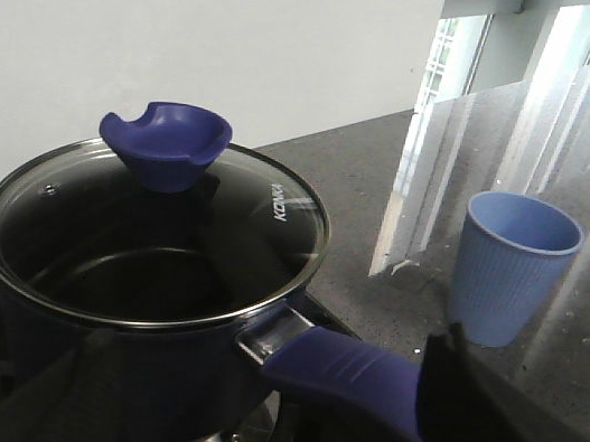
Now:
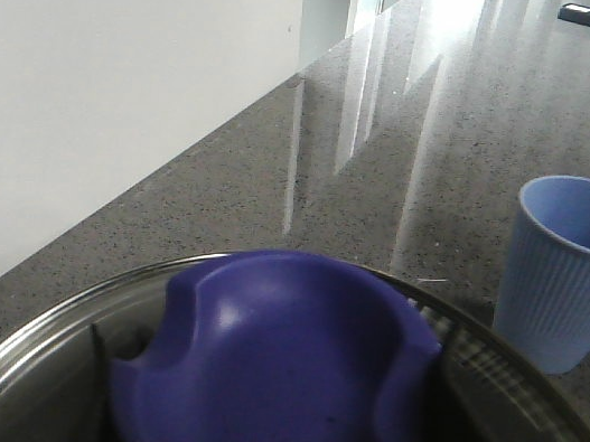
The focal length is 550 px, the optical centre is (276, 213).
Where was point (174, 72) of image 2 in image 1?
[292, 78]
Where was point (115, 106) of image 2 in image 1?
[238, 90]
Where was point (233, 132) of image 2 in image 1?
[333, 137]
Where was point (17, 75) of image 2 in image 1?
[175, 52]
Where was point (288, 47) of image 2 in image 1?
[408, 84]
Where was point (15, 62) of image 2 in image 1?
[176, 43]
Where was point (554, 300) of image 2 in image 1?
[484, 279]
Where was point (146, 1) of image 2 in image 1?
[279, 23]
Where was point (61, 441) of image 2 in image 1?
on the gripper
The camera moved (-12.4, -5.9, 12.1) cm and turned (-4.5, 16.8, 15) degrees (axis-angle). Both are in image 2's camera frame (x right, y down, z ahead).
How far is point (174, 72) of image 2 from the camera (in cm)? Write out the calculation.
In image 1: (292, 78)
Lens distortion: small
Without the rotation = (292, 78) rotated by (4.5, -16.8, -15) degrees = (83, 47)
Shift in x = 83 - 174 = -91 px
Pixels from centre = 83 - 276 = -193 px
Depth = (focal length · move right - pixels from centre · move ahead) / shift = (550 · (-12.4) - (-193) · 12.1) / (-91) = (-6820 - (-2335.3)) / (-91) = -4484.7 / (-91) = 49.3 cm
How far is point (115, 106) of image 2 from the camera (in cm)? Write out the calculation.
In image 1: (238, 90)
Lens distortion: small
Without the rotation = (238, 90) rotated by (4.5, -16.8, -15) degrees = (26, 71)
Shift in x = 26 - 115 = -89 px
Pixels from centre = 26 - 276 = -250 px
Depth = (focal length · move right - pixels from centre · move ahead) / shift = (550 · (-12.4) - (-250) · 12.1) / (-89) = (-6820 - (-3025)) / (-89) = -3795 / (-89) = 42.6 cm
